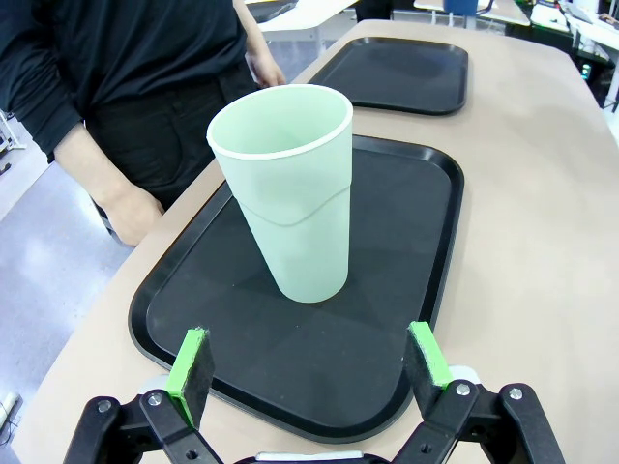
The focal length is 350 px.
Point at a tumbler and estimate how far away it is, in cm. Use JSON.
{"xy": [290, 194], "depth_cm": 19.1}
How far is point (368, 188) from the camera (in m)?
0.38
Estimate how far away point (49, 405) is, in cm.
25.0
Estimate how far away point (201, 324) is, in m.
0.29
